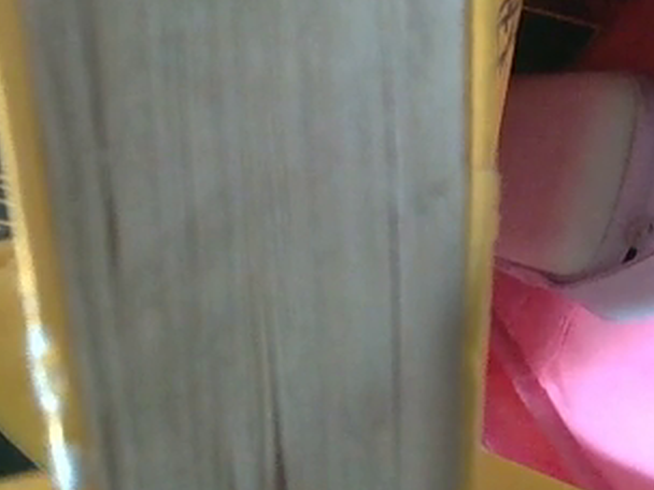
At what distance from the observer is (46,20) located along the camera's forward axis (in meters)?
0.049

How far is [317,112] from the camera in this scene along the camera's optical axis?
0.178 ft

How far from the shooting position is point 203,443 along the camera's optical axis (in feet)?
0.191

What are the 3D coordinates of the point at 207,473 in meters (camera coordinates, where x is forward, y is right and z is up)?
(0.058, -0.008, -0.015)

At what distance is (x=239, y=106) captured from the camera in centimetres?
5.3

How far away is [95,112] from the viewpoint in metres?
0.051

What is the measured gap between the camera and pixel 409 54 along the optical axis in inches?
2.16

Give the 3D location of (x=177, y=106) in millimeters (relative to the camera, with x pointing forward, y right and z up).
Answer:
(52, -9, 9)

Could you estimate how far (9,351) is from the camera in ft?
0.558

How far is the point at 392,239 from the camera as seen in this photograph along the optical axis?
0.191 ft

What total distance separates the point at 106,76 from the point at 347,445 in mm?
30

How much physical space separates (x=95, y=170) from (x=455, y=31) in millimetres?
25

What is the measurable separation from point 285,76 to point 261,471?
1.06 inches

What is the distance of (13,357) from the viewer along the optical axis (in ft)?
0.561

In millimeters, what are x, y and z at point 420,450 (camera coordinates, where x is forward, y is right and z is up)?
(62, 7, -14)

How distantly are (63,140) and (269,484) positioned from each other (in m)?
0.027
